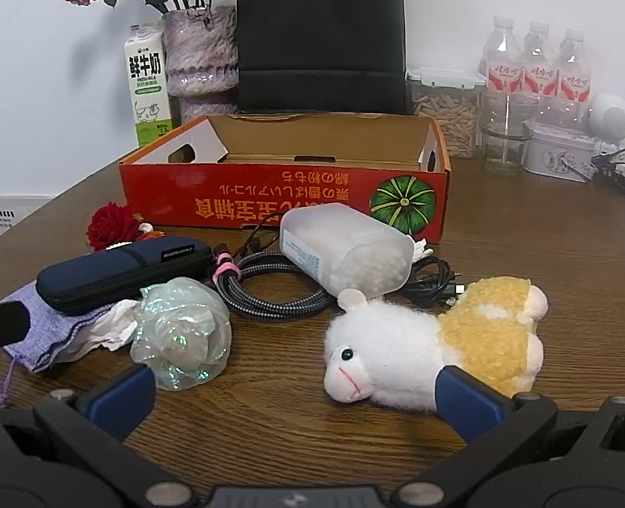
Operator: How long would a straight line from the surface at [622, 54] to the surface at [266, 11] be?
Robot: About 59.5 centimeters.
Operator: How long would a straight line from the surface at [374, 101] to the surface at [178, 7] be?
Robot: About 34.1 centimeters.
Operator: How long would a straight line from the surface at [242, 219] to the surface at [311, 105] be?
Robot: About 29.1 centimeters.
Operator: I want to know how far the surface at [622, 54] is from the camera.
Robot: About 52.9 centimeters.
Operator: Need depth of the surface at [178, 7] from the camera.
Robot: About 57.4 centimeters.
